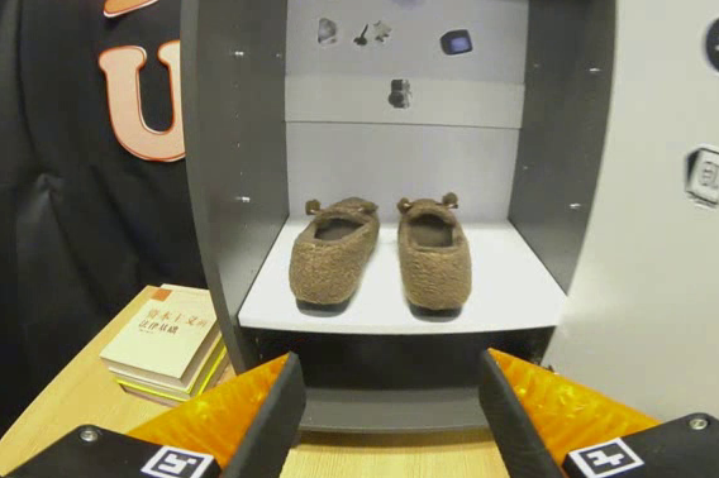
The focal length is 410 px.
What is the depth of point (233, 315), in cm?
36.1
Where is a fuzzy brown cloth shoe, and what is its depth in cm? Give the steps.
Pixel: (436, 258)
Opposite edges: (399, 258), (469, 249)
Apparent size = sqrt((469 - 399)**2 + (258 - 249)**2) = 71 px
True size ~ 6.8 cm
Distance = focal length * true size / apparent size = 410 * 6.8 / 71 = 39.3 cm
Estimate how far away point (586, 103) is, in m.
0.38
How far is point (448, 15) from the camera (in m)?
0.55
